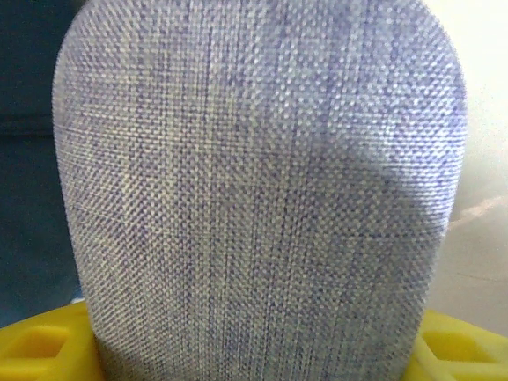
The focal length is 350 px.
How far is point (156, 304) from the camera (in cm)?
6.1
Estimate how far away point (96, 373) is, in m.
0.057
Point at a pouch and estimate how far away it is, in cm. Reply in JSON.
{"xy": [261, 200], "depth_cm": 5.4}
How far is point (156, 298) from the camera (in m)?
0.061
